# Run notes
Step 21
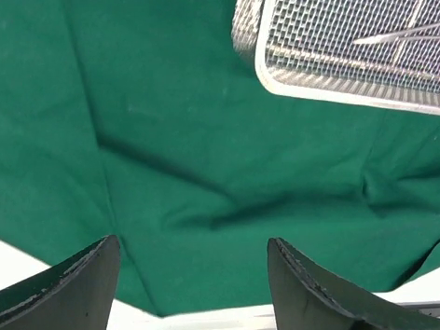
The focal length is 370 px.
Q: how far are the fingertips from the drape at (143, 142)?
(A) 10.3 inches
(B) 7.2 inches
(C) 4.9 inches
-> (B) 7.2 inches
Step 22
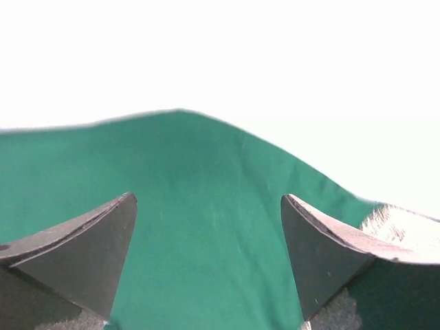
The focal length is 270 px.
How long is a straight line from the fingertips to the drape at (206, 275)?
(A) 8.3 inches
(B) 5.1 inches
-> (A) 8.3 inches
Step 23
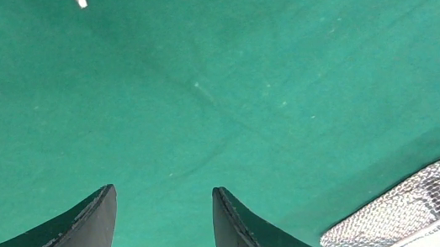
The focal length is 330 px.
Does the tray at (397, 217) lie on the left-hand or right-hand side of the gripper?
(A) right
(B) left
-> (A) right
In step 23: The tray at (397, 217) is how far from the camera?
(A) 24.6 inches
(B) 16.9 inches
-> (B) 16.9 inches
